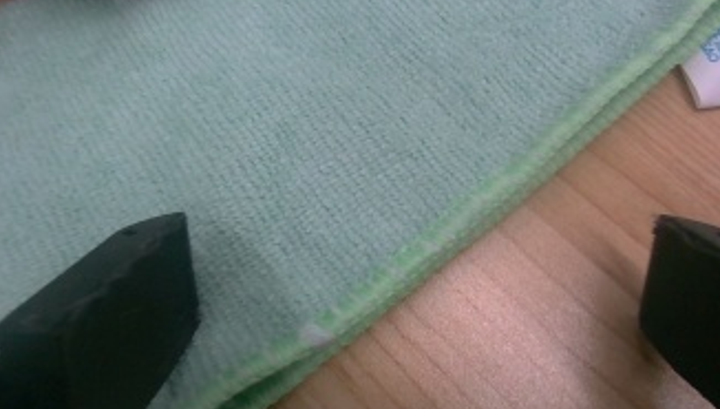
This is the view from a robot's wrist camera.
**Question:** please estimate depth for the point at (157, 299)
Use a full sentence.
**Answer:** The distance from the camera to the point at (157, 299) comes out to 74 mm.

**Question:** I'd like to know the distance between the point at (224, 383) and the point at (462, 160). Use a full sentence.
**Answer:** The distance separating the point at (224, 383) and the point at (462, 160) is roughly 61 mm.

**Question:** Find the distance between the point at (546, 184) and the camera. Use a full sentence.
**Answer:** As far as I can tell, the point at (546, 184) is 108 mm from the camera.

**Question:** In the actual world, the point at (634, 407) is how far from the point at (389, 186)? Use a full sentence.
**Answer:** The point at (389, 186) lies at a distance from the point at (634, 407) of about 63 mm.

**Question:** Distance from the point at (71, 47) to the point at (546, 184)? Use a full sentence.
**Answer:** From the point at (546, 184) to the point at (71, 47) it is 113 mm.

